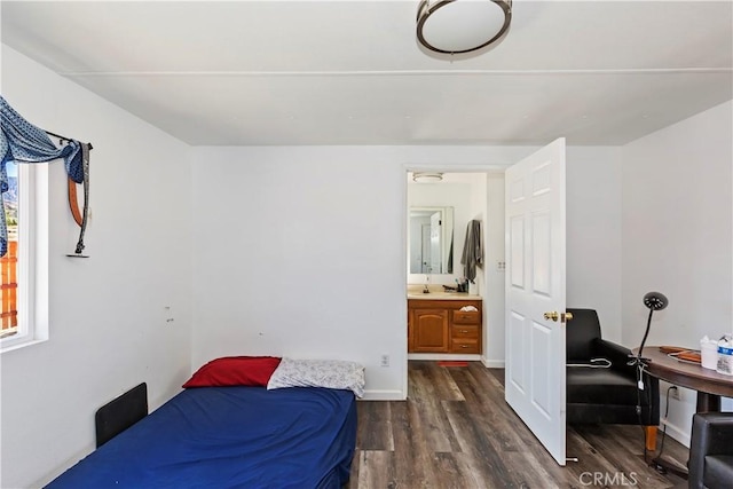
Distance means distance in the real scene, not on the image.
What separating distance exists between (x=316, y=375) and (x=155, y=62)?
2.48 meters

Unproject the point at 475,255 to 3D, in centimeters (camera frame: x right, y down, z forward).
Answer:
(148, 15, 441)

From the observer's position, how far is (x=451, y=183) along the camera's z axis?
4910 millimetres

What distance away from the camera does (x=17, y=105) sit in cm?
167

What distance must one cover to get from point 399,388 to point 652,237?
2630 millimetres

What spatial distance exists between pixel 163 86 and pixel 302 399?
2389 millimetres

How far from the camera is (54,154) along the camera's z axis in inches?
68.4

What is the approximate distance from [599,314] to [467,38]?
9.93 feet

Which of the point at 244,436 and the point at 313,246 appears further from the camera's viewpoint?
the point at 313,246

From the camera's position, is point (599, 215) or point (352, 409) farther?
point (599, 215)

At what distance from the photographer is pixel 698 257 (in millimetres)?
2389

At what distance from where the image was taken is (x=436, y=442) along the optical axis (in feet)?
8.14

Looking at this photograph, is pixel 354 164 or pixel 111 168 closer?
pixel 111 168

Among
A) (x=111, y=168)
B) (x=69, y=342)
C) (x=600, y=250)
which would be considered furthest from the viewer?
(x=600, y=250)

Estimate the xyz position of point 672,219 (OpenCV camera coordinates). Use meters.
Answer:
(2.44, -0.20, 2.60)

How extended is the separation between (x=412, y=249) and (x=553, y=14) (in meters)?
3.78

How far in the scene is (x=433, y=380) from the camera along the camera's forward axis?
3656mm

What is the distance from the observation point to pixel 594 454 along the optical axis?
2.33 metres

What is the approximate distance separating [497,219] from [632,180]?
1373 mm

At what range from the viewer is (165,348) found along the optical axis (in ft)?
9.31

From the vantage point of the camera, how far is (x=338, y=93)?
6.85 feet

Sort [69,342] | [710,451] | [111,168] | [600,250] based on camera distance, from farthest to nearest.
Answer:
1. [600,250]
2. [111,168]
3. [69,342]
4. [710,451]

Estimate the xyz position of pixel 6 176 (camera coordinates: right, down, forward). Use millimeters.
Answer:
(-1656, -311, 1500)
